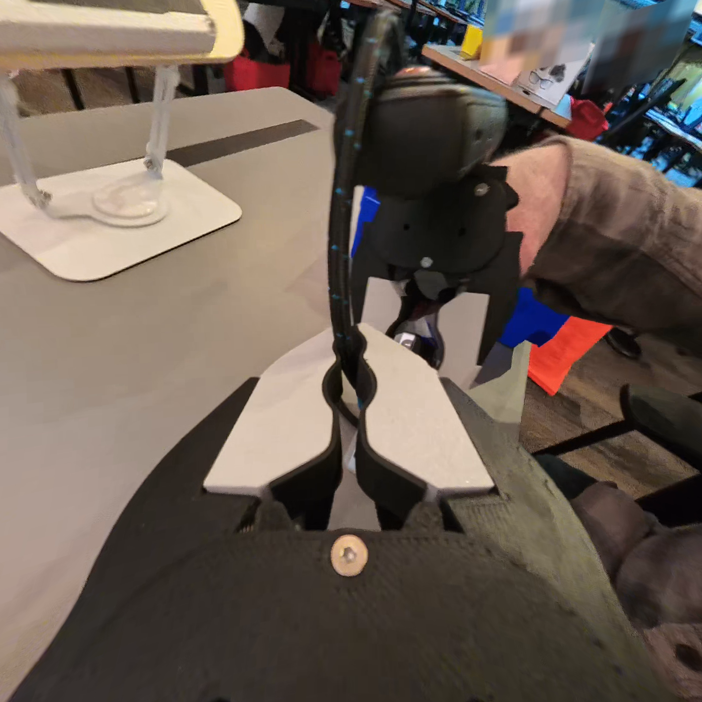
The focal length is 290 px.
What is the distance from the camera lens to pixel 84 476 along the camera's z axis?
20.3cm

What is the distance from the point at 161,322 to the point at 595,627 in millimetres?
333

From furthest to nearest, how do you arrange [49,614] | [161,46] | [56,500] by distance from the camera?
[161,46]
[56,500]
[49,614]

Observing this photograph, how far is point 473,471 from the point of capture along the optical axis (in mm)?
66

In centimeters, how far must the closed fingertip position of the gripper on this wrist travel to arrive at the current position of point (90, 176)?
44.1

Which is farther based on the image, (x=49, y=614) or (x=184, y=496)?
(x=49, y=614)

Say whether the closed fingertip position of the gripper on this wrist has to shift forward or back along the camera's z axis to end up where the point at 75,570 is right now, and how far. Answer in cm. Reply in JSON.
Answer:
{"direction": "forward", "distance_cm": 3.4}

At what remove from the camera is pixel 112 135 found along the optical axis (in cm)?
43.4

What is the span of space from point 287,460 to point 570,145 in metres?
0.24

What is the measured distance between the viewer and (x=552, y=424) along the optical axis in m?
1.32

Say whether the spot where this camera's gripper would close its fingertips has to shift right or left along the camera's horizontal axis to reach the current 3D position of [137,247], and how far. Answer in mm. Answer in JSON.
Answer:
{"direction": "left", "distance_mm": 235}

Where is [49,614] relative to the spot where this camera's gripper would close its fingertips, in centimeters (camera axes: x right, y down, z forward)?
(-16.9, 15.7, 2.2)

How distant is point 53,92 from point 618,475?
3501mm

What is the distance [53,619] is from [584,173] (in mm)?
404

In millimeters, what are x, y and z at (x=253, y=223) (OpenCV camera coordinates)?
(-136, -177, 410)

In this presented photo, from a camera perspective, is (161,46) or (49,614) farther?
(161,46)

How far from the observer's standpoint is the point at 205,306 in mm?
310

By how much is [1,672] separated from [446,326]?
29.3 centimetres

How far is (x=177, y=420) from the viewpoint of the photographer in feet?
0.79

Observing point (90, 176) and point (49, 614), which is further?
point (90, 176)

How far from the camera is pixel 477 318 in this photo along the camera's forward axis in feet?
0.53

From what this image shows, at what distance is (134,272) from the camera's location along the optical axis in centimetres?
30.9

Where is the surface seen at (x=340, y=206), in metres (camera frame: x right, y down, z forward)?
(-0.003, -0.042, 0.085)

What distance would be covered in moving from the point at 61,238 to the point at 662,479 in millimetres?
2093

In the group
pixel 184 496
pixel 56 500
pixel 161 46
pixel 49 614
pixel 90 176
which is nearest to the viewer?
pixel 184 496

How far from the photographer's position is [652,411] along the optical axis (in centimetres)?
31.8

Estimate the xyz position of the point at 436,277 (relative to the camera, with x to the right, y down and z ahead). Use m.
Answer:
(0.050, -0.043, 0.172)
